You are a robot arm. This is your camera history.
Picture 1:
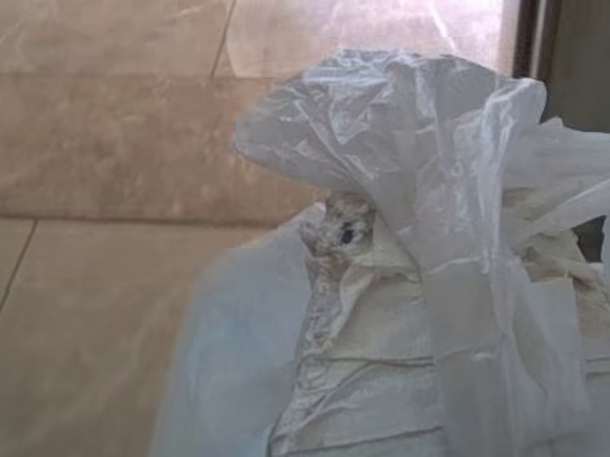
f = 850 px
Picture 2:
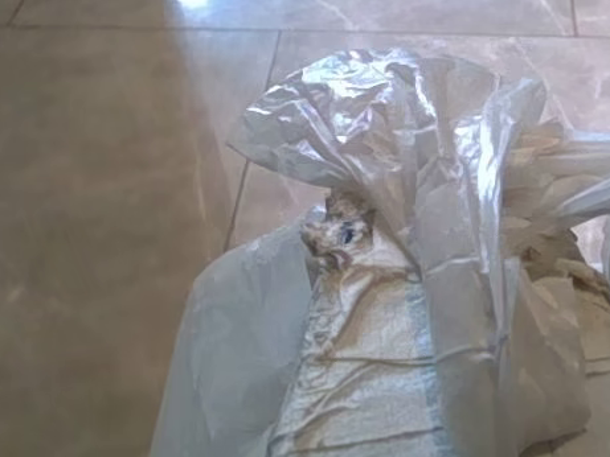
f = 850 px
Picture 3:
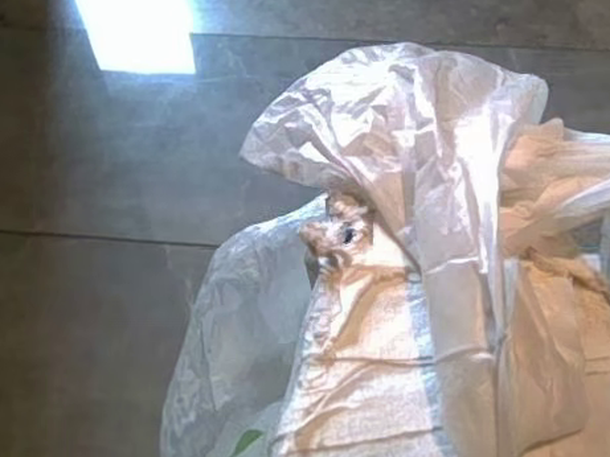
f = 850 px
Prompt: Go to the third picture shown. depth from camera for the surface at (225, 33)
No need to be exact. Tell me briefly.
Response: Approximately 124 centimeters.

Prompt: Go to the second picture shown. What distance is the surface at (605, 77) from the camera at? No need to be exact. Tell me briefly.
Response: Roughly 111 centimeters.

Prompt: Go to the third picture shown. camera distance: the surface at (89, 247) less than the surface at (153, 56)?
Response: Yes

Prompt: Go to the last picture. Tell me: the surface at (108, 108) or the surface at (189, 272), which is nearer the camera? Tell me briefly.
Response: The surface at (189, 272), it seems.

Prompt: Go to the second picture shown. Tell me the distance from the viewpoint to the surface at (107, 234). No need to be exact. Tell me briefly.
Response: 101 centimeters from the camera.

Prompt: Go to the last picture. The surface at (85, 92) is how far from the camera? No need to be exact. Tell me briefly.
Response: About 118 centimeters.

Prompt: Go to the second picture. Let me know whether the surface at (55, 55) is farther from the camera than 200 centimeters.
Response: No

